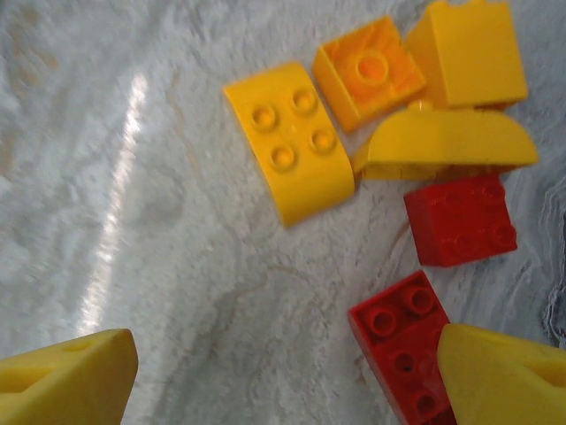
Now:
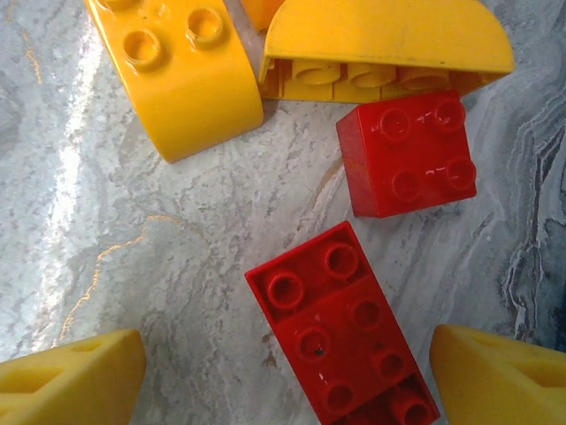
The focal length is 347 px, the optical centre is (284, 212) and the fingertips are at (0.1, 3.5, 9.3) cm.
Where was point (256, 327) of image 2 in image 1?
[349, 352]
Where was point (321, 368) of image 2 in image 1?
[410, 381]
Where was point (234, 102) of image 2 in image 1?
[337, 187]
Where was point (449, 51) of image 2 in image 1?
[491, 153]
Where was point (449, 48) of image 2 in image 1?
[491, 150]
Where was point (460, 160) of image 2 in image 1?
[503, 225]
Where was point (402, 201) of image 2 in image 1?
[461, 255]
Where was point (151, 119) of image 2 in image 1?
[282, 201]
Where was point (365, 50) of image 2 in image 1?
[433, 155]
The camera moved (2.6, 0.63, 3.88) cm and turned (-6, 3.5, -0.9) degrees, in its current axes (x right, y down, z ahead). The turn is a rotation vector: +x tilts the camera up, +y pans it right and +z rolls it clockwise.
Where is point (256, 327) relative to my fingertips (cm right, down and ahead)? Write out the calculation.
In image 1: (349, 352)
Lens distortion: small
With the camera's turn undone = (349, 352) rotated by (6, -3.5, 0.9) degrees = (324, 311)
Disparity in x = 324 - 256 = 68 px
Pixels from centre = 324 - 284 = 40 px
Depth = (focal length * move right - pixels from centre * move ahead) / disparity = (347 * 2.6 - 40 * 3.88) / 68 = (902.2 - 155.2) / 68 = 747 / 68 = 11.0 cm
Right of the camera = (x - centre x) * depth / focal length = (256 - 284) * 11.0 / 347 = -0.9 cm
Down from the camera = (y - centre y) * depth / focal length = (327 - 212) * 11.0 / 347 = 3.6 cm
Offset = (right, down, depth) - fingertips = (-0.9, 3.6, 11.0) - (0.1, 3.5, 9.3) = (-1.0, 0.1, 1.7) cm
Would the fingertips close on that exact spot? maybe
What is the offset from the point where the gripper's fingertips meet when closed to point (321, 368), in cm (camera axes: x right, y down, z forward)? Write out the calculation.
In image 1: (410, 381)
Lens distortion: small
With the camera's turn undone = (410, 381) rotated by (6, -3.5, 0.9) degrees = (379, 337)
Disparity in x = 379 - 321 = 58 px
Pixels from centre = 379 - 284 = 95 px
Depth = (focal length * move right - pixels from centre * move ahead) / disparity = (347 * 2.6 - 95 * 3.88) / 58 = (902.2 - 368.6) / 58 = 533.6 / 58 = 9.2 cm
Right of the camera = (x - centre x) * depth / focal length = (321 - 284) * 9.2 / 347 = 1.0 cm
Down from the camera = (y - centre y) * depth / focal length = (368 - 212) * 9.2 / 347 = 4.1 cm
Offset = (right, down, depth) - fingertips = (1.0, 4.1, 9.2) - (0.1, 3.5, 9.3) = (0.9, 0.6, -0.1) cm
Would the fingertips close on that exact spot? yes
